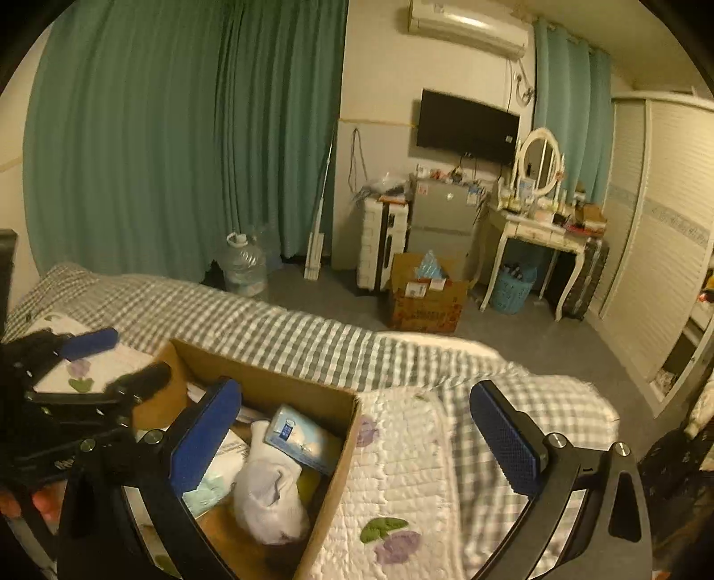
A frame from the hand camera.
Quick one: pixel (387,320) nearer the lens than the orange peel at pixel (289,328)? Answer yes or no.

Not visible

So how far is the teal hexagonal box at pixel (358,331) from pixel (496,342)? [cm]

No teal hexagonal box visible

